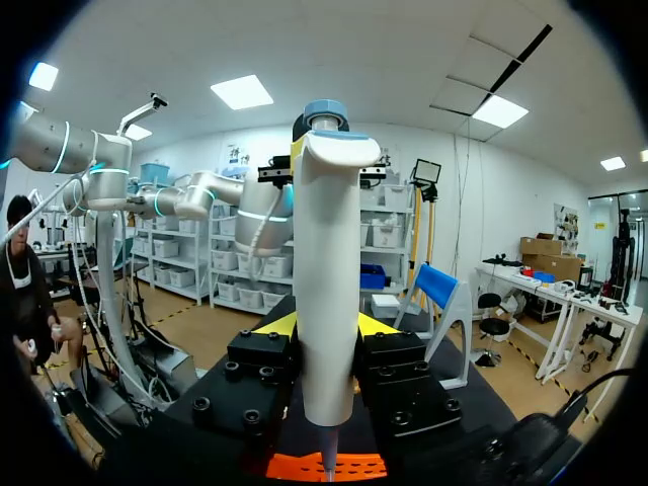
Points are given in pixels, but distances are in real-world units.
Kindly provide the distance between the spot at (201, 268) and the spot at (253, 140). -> around 2.04 meters
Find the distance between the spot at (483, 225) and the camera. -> around 2.46 meters
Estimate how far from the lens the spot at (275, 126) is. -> around 2.80 meters
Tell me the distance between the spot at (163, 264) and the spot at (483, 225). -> around 5.04 meters
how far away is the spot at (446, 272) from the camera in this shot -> around 2.54 meters
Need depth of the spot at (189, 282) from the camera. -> around 2.74 meters
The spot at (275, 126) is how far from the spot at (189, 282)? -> around 2.71 meters
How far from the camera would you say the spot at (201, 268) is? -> around 2.67 meters
